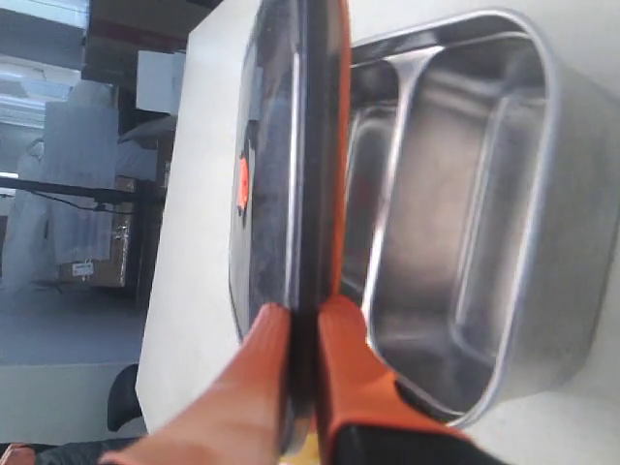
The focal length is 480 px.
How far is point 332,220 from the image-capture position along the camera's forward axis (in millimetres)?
105

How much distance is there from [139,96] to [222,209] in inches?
45.48

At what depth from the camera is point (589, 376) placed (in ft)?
0.592

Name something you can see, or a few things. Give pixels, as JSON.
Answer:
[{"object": "lid", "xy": [290, 174]}]

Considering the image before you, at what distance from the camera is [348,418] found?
0.216 ft

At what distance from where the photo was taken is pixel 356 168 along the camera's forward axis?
1.111ft

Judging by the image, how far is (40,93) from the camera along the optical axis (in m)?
2.836

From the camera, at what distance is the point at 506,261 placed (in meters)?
0.218

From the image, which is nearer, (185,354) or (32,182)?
(185,354)

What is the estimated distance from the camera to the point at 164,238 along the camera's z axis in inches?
36.62

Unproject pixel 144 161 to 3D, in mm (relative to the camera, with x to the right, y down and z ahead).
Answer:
(-739, -228, 2164)

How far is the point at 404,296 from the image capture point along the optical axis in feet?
0.751

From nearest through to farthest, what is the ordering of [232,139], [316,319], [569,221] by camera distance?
[316,319]
[569,221]
[232,139]

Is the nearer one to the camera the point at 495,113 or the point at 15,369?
the point at 495,113

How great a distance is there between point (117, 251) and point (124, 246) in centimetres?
3.3

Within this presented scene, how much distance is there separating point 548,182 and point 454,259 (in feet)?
0.313

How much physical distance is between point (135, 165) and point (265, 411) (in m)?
2.229

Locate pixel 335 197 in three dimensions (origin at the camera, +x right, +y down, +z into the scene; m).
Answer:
(0.006, -0.003, 0.105)
